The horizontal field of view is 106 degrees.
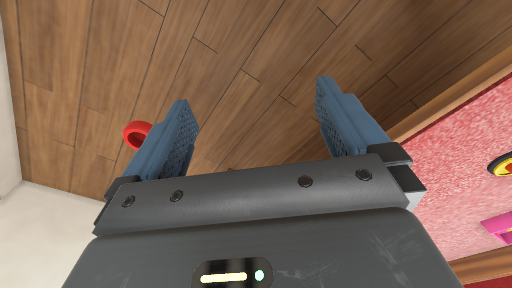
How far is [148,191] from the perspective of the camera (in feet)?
0.230

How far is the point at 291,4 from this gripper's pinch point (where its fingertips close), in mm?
973

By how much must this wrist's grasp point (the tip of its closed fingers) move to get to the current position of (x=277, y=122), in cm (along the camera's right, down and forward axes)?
(14.9, -11.6, 117.8)

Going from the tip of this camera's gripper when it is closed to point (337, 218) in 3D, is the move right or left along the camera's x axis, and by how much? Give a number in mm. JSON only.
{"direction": "right", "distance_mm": 24}

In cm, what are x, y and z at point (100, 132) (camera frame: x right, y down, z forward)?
(-108.9, -8.1, 136.6)

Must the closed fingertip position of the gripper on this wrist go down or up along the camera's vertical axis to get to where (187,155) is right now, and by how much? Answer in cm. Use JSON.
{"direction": "down", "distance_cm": 3.8}

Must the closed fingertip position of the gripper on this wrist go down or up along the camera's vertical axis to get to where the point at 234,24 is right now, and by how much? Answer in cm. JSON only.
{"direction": "up", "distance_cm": 54.6}

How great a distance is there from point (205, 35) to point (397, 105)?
1.229 m

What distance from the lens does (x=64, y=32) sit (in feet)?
3.133

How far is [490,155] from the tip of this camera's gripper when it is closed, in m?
0.749

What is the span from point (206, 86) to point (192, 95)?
0.363 ft

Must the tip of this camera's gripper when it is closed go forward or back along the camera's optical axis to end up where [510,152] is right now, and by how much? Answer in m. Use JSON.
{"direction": "forward", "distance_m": 0.372}

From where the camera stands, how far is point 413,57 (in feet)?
3.462

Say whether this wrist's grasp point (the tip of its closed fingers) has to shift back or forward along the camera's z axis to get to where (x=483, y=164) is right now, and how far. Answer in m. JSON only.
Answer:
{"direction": "forward", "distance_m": 0.406}

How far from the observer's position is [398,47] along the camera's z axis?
3.348ft

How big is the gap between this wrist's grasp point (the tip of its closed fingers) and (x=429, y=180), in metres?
0.717

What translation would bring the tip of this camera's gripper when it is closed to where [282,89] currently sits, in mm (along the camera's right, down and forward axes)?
(161, -296, 1018)

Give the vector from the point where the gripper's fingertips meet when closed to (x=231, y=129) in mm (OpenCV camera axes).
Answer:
(-169, -71, 1213)

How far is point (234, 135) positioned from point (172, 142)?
50.90 inches

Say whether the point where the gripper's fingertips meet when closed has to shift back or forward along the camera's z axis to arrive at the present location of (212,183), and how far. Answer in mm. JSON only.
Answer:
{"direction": "back", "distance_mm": 83}
